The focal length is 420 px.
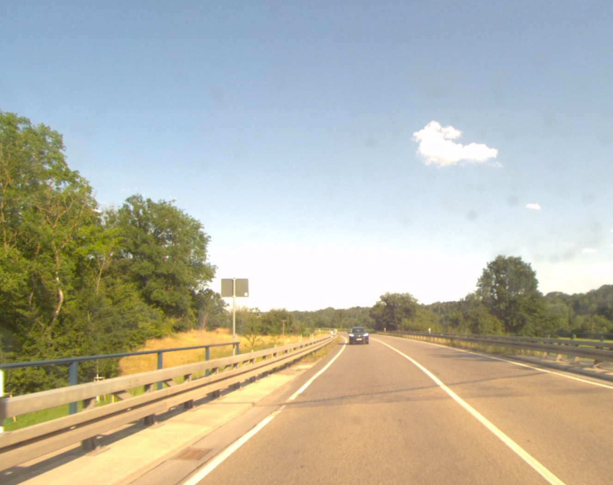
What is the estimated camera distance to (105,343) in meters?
36.5

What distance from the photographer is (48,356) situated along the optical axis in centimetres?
3015

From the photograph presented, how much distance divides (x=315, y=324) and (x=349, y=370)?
189 ft

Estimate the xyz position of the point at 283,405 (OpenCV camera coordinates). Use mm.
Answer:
(-512, 3620, 9196)

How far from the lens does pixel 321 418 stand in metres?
7.64

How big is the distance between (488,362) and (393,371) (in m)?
5.12

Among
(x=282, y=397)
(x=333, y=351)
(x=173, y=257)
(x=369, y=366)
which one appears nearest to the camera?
(x=282, y=397)

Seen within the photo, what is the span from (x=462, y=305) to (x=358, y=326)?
3643cm

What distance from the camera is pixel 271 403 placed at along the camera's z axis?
31.2 ft

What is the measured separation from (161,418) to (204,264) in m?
75.9

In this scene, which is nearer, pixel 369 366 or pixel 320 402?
pixel 320 402

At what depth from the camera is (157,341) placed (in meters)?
60.3

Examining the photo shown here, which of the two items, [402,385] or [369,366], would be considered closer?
[402,385]

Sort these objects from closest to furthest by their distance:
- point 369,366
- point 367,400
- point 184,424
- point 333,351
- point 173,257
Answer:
point 184,424, point 367,400, point 369,366, point 333,351, point 173,257

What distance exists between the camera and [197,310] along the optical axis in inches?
3042

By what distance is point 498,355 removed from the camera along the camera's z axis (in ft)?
62.6

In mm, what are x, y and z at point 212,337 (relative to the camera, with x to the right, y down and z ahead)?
(-15299, 16029, 72969)

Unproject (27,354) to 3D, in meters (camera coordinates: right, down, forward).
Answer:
(-18.17, 7.66, 30.76)

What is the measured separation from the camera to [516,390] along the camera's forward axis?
8.78 m

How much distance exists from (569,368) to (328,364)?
9.97 meters

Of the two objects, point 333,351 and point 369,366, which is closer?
point 369,366

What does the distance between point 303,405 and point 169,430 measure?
10.6 ft

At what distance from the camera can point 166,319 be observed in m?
67.2
